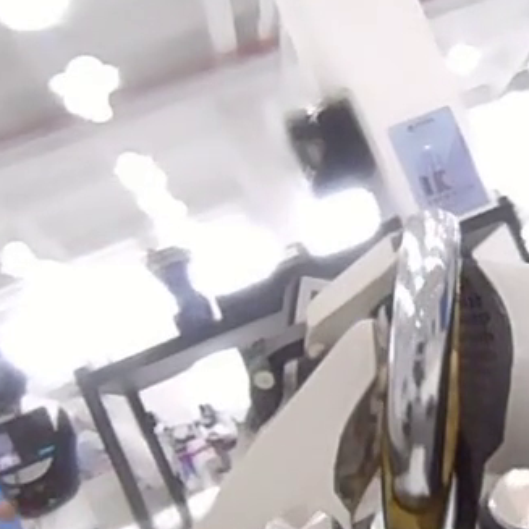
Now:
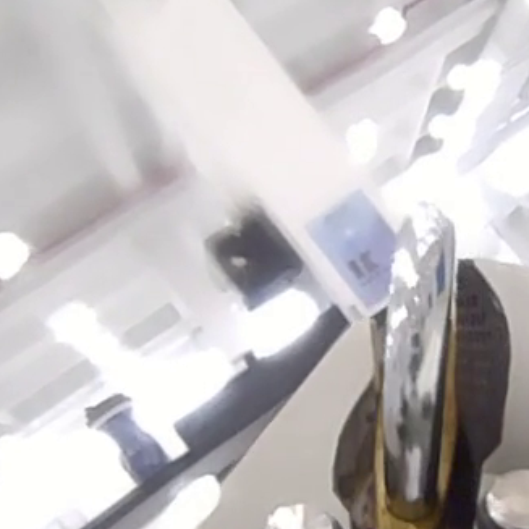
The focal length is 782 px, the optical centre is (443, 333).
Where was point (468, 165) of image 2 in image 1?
out of view
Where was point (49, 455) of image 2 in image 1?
[89, 289]
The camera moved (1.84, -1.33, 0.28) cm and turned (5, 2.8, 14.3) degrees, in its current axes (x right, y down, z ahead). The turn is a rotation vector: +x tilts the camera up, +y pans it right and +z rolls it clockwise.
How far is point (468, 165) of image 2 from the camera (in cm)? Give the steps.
In image 1: out of view, so can't triangulate
Depth ≈ 656.3 cm
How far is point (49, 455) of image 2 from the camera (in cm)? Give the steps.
In image 1: (89, 289)
Lens distortion: small
Corrected for the turn = (89, 289) rotated by (-5, -2.8, -14.3) degrees = (49, 452)
Shift in y = 452 − 455 = -3 px, too small to triangulate
Depth ≈ 624.5 cm
